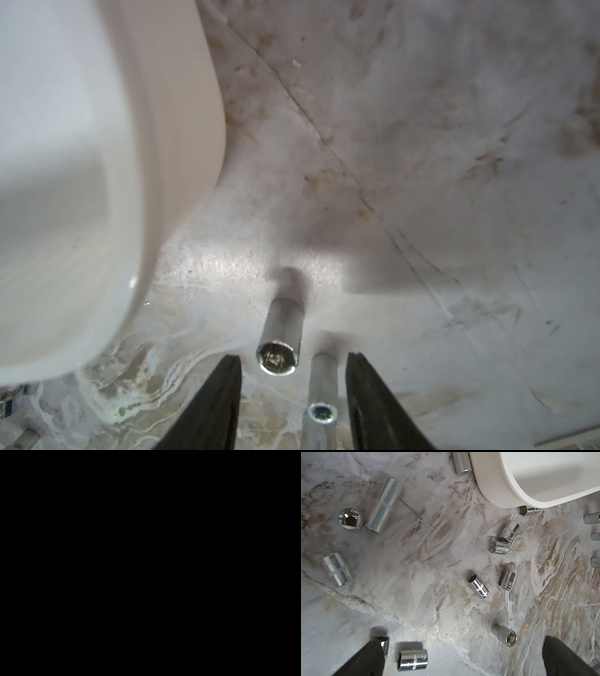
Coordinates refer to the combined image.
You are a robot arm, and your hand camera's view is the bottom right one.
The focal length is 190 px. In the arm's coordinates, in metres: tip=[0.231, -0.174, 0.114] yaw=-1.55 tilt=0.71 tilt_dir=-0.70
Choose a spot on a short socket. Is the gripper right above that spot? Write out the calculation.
Short socket: at (412, 661)
Spot straight below the gripper: (413, 602)
Error right in the picture ~ -0.003 m
Error up in the picture ~ -0.046 m
Picture right, in the arm's axes = (cos(yaw), sin(yaw)) = (cos(-1.55), sin(-1.55)) = (0.021, -1.000)
Picture up, in the arm's axes = (-sin(yaw), cos(yaw)) = (1.000, 0.021)
Move = error right * picture right + error up * picture up = -0.003 * (0.021, -1.000) + (-0.046) * (1.000, 0.021) = (-0.046, 0.002) m
Target = tip + move = (0.231, -0.174) + (-0.046, 0.002) = (0.185, -0.172) m
Distance to move = sqrt((-0.046)**2 + 0.002**2) = 0.046 m
Lined up (within 0.02 m)? 0.046 >= 0.02, so no
